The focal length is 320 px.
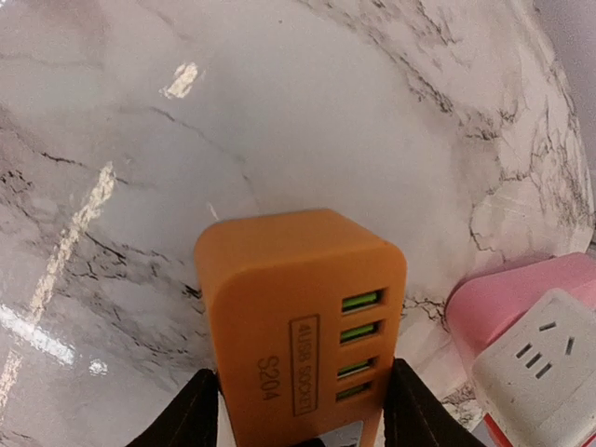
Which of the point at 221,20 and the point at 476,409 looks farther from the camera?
the point at 476,409

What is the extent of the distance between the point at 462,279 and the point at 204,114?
133mm

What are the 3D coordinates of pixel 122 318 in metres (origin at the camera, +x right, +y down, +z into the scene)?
(-0.050, 0.029, 0.084)

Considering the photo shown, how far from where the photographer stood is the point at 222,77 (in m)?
0.078

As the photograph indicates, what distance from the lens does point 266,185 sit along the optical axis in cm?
9.1

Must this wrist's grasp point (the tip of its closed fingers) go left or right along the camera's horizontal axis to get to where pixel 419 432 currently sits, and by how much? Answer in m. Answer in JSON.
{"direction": "right", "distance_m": 0.030}

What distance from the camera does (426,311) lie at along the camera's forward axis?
0.133 meters

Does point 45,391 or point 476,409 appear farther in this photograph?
point 476,409

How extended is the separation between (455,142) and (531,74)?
81 millimetres

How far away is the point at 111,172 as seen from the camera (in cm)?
7.4

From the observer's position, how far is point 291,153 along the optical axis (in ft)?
0.298

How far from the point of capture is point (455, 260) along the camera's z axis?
13.2cm

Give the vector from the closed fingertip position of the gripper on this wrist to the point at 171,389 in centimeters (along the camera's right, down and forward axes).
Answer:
(-4.2, 0.6, 0.2)

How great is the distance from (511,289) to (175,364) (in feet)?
0.470

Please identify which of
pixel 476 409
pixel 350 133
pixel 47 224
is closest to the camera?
pixel 47 224

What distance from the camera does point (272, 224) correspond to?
0.086 metres

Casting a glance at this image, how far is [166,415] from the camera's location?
64mm

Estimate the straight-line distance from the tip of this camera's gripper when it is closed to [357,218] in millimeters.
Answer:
58

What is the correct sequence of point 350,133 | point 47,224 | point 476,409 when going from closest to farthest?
point 47,224, point 350,133, point 476,409

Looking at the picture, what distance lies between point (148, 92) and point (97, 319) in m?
0.066

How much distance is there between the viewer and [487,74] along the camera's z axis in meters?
0.114

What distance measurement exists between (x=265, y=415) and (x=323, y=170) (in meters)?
0.071

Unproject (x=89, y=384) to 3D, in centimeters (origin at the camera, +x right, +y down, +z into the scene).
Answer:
(-6.7, 5.5, 8.4)

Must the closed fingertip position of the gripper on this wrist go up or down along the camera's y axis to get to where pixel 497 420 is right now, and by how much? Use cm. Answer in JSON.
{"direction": "down", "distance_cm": 3.2}

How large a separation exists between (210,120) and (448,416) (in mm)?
95

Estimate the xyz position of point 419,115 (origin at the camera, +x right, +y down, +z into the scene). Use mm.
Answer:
(46, -38, 105)
